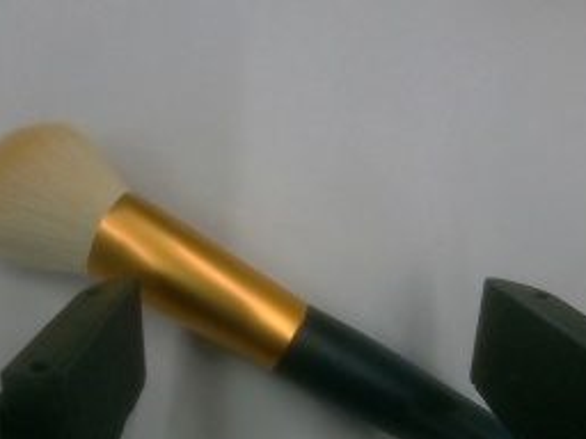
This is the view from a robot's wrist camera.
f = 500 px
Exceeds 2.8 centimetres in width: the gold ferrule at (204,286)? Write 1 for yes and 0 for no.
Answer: 0
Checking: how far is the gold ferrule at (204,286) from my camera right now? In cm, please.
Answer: Approximately 10.6 centimetres.
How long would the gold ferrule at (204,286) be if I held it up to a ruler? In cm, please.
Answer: Approximately 4.6 centimetres.
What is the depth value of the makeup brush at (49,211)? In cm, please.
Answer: Approximately 10.2 centimetres.
